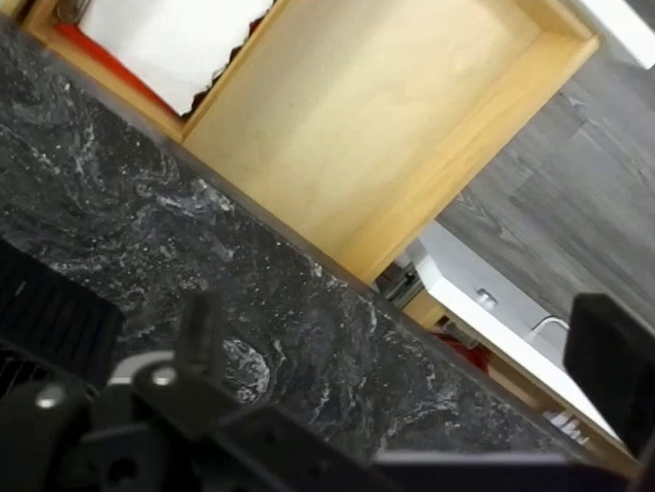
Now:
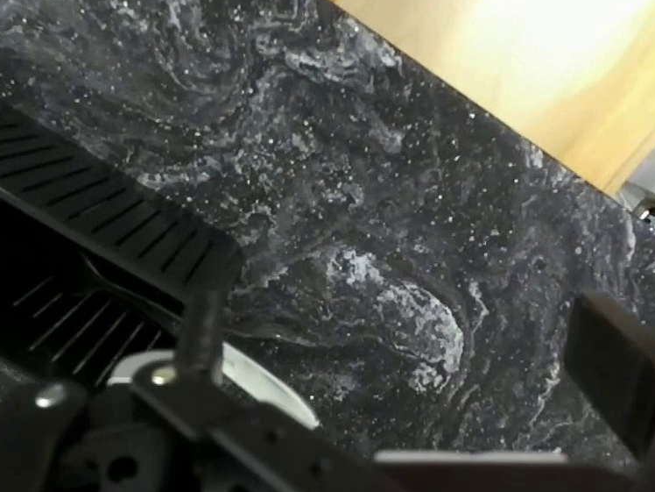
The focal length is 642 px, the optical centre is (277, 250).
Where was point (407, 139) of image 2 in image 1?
[236, 254]
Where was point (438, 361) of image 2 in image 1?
[253, 386]
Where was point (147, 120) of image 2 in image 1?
[58, 229]
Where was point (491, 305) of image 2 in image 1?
[288, 354]
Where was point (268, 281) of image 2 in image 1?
[141, 333]
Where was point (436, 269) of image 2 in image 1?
[253, 332]
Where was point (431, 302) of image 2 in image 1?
[249, 350]
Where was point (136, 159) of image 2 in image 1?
[49, 253]
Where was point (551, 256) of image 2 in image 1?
[325, 328]
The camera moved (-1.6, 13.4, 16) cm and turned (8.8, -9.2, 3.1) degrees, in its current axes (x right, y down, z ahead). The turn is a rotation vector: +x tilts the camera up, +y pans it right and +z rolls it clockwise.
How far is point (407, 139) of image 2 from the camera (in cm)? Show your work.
Same point in image 1: (236, 254)
Lens distortion: small
Corrected for the turn = (236, 254) rotated by (-8.8, 9.2, -3.1) degrees = (343, 353)
Parallax in y = 353 - 139 = 214 px
Pixels from centre = 353 - 250 = 103 px
Depth = (focal length * move down - pixels from centre * move ahead) / parallax = (642 * 13.4 - 103 * 16) / 214 = (8602.8 - 1648) / 214 = 6954.8 / 214 = 32.5 cm
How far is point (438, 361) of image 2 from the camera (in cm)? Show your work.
Same point in image 1: (253, 386)
Lens distortion: small
Corrected for the turn = (253, 386) rotated by (-8.8, 9.2, -3.1) degrees = (369, 493)
Parallax in y = 493 - 361 = 132 px
Pixels from centre = 493 - 250 = 243 px
Depth = (focal length * move down - pixels from centre * move ahead) / parallax = (642 * 13.4 - 243 * 16) / 132 = (8602.8 - 3888) / 132 = 4714.8 / 132 = 35.7 cm
